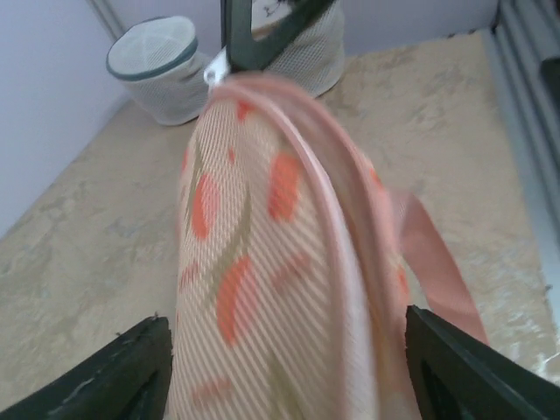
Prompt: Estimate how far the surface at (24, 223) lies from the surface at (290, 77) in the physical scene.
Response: 0.480 m.

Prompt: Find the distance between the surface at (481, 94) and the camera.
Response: 0.412 m.

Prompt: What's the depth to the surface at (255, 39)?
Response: 0.150 m.

